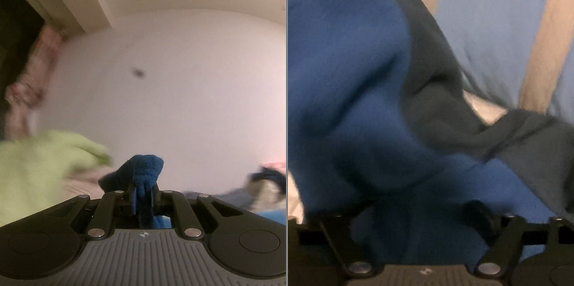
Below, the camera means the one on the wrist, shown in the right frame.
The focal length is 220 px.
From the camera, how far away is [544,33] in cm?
21.2

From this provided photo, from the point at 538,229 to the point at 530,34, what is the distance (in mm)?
236

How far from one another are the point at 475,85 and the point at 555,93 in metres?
0.119

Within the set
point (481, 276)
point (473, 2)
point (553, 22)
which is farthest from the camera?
point (473, 2)

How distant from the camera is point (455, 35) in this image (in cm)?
28.8

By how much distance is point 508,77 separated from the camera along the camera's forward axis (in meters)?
0.266

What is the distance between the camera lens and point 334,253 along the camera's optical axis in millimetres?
59

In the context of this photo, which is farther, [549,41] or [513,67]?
[513,67]

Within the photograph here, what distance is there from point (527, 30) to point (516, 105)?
102 mm

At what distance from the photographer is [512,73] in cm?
26.0

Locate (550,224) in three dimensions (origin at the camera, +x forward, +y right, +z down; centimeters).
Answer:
(7.8, 5.0, 3.3)

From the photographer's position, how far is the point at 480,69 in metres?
0.289

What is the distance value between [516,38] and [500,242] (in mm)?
249

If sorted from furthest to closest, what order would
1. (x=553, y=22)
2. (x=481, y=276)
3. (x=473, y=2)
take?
(x=473, y=2) → (x=553, y=22) → (x=481, y=276)

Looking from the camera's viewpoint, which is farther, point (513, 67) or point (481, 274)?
point (513, 67)

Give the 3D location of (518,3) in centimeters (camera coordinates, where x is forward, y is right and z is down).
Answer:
(21.9, 11.0, -17.5)

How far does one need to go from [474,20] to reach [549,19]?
10.3 centimetres

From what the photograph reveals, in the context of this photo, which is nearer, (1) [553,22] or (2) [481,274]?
(2) [481,274]

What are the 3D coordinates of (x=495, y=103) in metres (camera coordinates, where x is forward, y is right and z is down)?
(0.306, 0.093, -0.056)

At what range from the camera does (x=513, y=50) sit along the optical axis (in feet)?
0.803

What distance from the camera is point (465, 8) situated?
0.263 m

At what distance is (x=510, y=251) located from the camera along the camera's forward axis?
0.205 feet

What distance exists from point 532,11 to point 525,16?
0.48 inches
